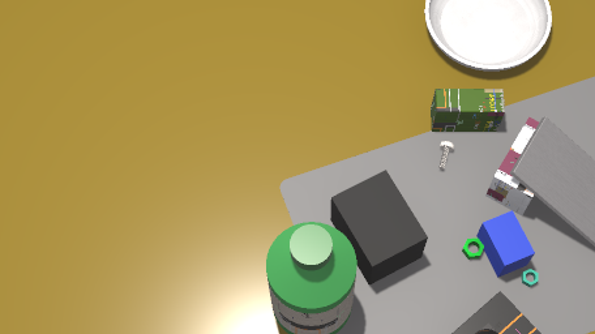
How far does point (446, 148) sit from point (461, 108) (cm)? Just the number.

4.0

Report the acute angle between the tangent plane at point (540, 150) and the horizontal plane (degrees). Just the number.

26

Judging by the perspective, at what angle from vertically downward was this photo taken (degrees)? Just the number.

24

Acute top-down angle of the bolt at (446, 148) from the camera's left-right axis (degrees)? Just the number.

74

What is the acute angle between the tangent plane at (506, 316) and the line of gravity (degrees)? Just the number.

90

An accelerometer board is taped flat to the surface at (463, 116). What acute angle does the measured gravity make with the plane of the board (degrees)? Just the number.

2

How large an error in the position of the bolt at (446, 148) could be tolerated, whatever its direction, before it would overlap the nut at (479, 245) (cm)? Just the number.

6.9

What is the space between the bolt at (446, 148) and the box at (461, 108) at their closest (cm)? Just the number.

1.4

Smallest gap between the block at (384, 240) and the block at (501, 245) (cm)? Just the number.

5.3

